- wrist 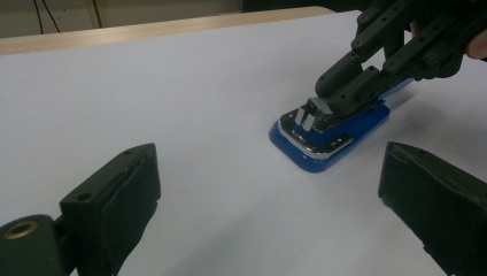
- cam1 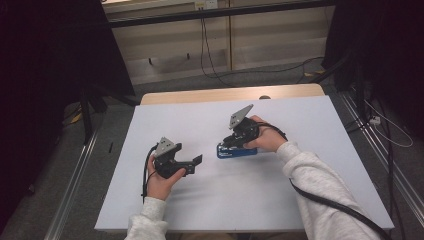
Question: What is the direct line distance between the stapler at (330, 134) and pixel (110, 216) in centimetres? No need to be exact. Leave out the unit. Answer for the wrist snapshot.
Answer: 18

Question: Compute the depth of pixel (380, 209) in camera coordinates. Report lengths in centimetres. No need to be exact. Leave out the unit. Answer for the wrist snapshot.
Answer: 18

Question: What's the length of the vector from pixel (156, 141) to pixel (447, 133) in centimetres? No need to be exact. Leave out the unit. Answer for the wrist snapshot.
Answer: 29

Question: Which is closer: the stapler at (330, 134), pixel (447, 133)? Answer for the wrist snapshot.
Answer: stapler at (330, 134)

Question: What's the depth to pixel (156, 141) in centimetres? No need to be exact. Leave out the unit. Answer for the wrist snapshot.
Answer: 20

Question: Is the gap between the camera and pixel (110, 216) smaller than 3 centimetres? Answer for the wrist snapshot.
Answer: no

